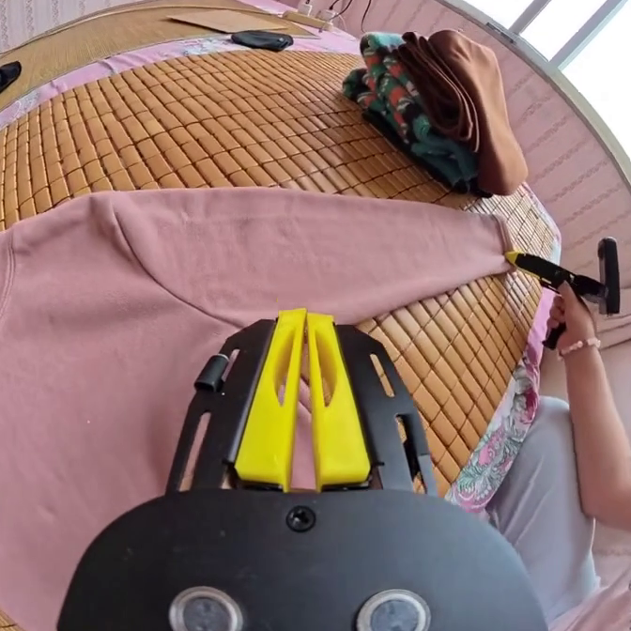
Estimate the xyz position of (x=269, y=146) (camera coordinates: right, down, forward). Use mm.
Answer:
(-60, -223, 304)

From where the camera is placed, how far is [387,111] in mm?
379

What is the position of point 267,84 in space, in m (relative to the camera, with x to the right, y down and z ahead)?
(-0.086, -0.421, 0.367)

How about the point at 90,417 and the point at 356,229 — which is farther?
the point at 356,229

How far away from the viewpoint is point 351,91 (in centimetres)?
41.6

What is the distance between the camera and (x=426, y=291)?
30.1 cm

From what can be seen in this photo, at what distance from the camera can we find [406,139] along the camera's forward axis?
0.381 meters

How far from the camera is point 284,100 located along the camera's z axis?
0.361m

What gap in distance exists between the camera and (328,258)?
0.272 metres

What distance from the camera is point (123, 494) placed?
151 millimetres

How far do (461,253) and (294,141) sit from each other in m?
0.291

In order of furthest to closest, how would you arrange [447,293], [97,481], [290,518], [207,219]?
[447,293] > [207,219] > [97,481] > [290,518]

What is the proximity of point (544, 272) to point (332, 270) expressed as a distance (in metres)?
0.365

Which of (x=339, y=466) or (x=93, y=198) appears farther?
(x=93, y=198)

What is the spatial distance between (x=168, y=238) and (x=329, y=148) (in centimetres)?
26.5

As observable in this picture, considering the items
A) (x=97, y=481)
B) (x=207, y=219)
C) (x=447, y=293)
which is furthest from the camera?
(x=447, y=293)

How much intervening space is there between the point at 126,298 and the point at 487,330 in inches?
16.86

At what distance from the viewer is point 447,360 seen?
284 millimetres

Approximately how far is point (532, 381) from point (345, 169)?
43.3cm

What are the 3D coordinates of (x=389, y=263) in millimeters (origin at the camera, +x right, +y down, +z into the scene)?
(86, -60, 297)

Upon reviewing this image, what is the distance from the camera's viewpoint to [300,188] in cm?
29.4

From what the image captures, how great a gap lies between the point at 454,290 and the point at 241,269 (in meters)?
0.270

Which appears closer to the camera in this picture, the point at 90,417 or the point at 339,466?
the point at 339,466
